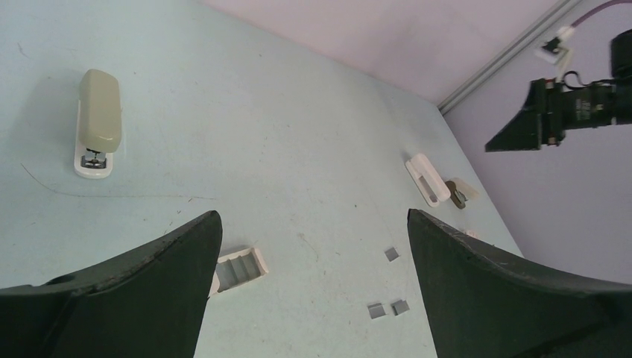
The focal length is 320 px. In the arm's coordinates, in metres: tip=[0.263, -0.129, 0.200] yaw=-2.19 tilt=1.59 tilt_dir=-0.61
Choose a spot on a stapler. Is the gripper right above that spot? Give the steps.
Stapler: at (98, 141)
Where the gripper would land: (191, 326)
Offset right in the image ≈ -0.122 m
Offset up in the image ≈ 0.112 m
Image right, in the arm's axes = (cos(yaw), sin(yaw)) = (cos(-2.19), sin(-2.19)) = (-0.580, -0.814)
Image up, in the arm's axes = (-sin(yaw), cos(yaw)) = (0.814, -0.580)
Move = offset right × image right + offset up × image up = -0.122 × (-0.580, -0.814) + 0.112 × (0.814, -0.580) = (0.162, 0.034) m
Goal = tip + move = (0.263, -0.129) + (0.162, 0.034) = (0.425, -0.095) m
Distance to move = √(0.162² + 0.034²) = 0.166 m
Lined up (within 0.02 m)? 0.166 ≥ 0.02, so no
